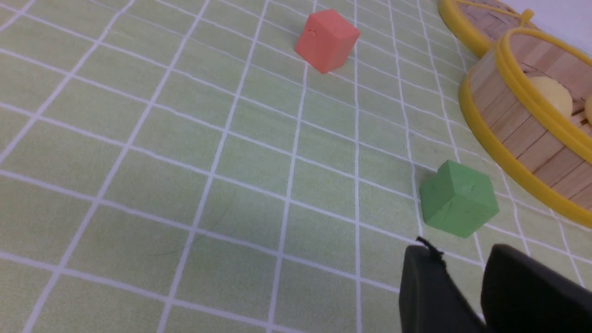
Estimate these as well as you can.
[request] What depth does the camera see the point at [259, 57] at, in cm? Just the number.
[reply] 34.4
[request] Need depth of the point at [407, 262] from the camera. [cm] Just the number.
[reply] 10.9
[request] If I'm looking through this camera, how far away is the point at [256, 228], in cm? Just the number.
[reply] 23.5
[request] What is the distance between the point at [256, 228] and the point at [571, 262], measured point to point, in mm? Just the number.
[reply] 264
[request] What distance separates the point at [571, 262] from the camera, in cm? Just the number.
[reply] 33.4
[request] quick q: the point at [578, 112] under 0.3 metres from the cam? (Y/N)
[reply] N
